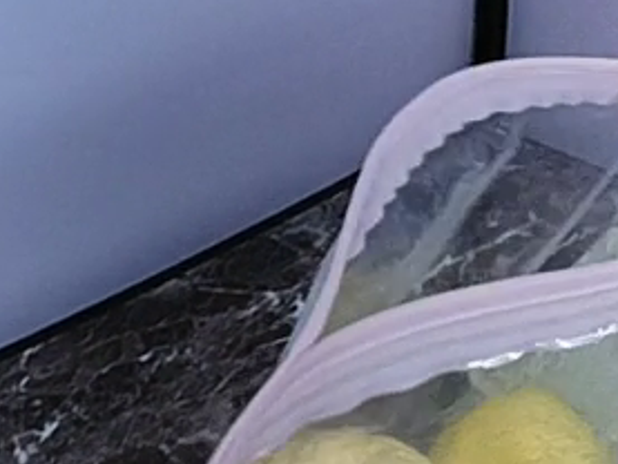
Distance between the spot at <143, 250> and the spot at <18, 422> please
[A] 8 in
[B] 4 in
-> [A]
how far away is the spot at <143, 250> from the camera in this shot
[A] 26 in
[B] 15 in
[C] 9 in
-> [A]
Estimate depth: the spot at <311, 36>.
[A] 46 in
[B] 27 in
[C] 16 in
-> [B]
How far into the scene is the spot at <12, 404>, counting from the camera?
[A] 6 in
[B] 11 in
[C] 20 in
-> [C]
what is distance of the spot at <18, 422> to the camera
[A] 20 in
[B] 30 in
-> [A]
